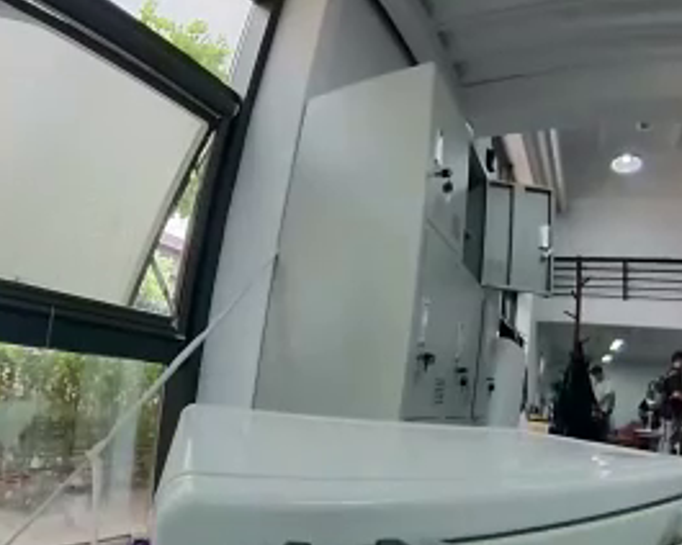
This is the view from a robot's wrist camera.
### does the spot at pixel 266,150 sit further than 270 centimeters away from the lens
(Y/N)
N.

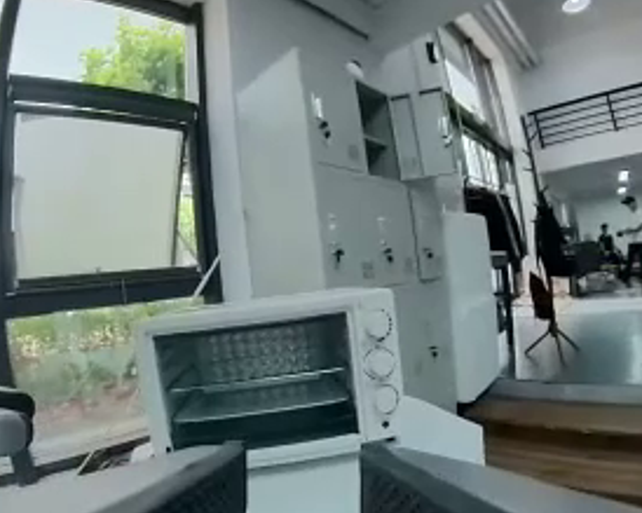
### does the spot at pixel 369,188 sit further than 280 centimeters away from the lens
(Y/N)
N.

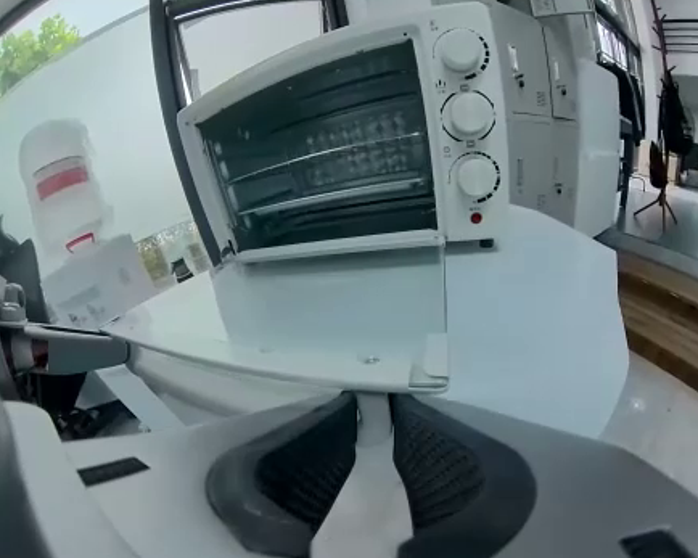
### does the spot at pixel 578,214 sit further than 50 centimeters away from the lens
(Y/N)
Y.

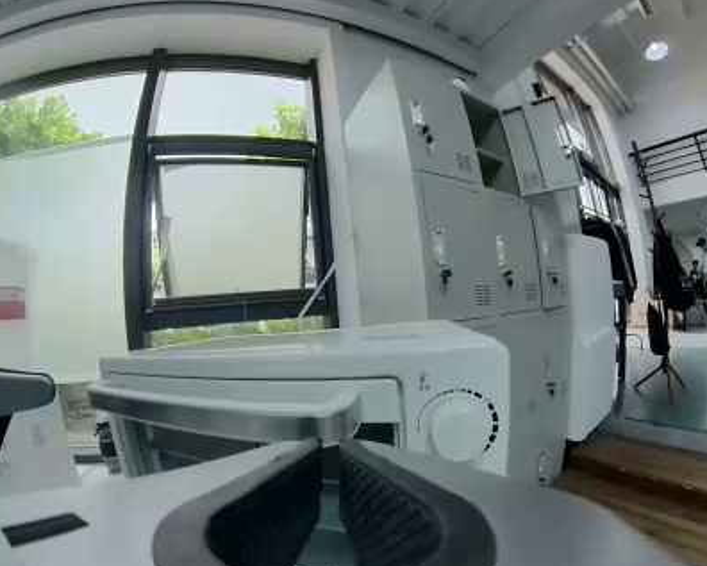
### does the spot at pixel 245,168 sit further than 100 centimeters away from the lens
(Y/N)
Y.

